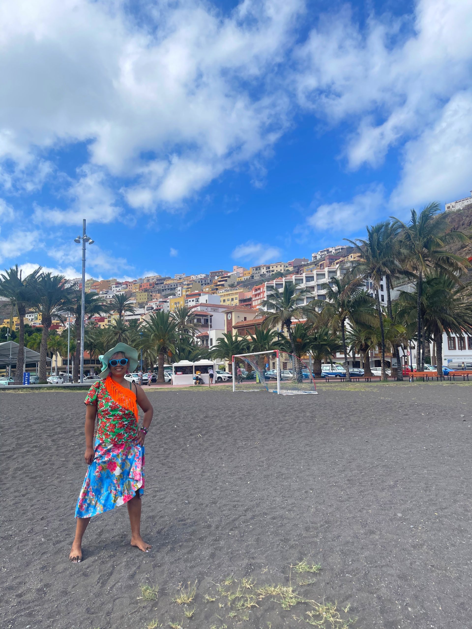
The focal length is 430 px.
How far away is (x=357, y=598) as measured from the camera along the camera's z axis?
291 cm

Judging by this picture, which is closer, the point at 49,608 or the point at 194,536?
the point at 49,608

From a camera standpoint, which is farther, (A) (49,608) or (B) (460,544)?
(B) (460,544)

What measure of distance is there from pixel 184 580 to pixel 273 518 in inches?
58.7

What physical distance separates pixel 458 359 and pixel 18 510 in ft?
216

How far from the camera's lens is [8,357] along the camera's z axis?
36.0m

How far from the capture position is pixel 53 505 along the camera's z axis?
504 cm

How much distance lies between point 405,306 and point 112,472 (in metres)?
34.9

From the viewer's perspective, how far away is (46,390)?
24.0 meters

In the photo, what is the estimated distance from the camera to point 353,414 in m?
12.0

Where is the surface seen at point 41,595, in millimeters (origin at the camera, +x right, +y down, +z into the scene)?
(-1335, 1933, 2980)

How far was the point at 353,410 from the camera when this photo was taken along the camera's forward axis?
1265 centimetres

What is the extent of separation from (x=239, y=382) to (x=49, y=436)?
22143 millimetres

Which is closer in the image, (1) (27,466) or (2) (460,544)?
(2) (460,544)

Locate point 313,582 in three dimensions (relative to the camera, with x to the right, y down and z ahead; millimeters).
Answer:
(555, 1926, 3117)

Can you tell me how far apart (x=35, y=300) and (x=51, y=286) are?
5.40ft

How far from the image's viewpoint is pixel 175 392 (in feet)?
78.2

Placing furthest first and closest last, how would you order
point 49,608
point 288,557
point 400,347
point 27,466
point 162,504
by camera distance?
1. point 400,347
2. point 27,466
3. point 162,504
4. point 288,557
5. point 49,608

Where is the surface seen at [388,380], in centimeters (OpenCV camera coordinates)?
(1262, 545, 3588)

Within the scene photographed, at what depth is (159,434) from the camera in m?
9.34

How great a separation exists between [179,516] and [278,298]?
35.0 meters

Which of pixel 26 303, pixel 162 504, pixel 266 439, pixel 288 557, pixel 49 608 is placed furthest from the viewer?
pixel 26 303

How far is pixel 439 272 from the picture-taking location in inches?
1287
